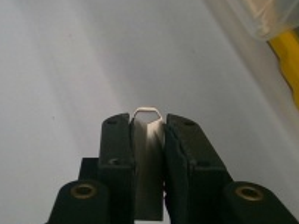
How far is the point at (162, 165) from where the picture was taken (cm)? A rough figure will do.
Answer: 9 cm
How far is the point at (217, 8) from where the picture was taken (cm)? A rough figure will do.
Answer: 28 cm
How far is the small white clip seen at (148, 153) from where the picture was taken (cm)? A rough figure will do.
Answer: 9 cm
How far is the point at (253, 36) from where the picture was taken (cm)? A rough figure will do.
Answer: 27 cm
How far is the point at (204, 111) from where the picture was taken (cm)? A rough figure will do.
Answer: 26 cm
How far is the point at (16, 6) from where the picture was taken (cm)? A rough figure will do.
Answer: 28 cm
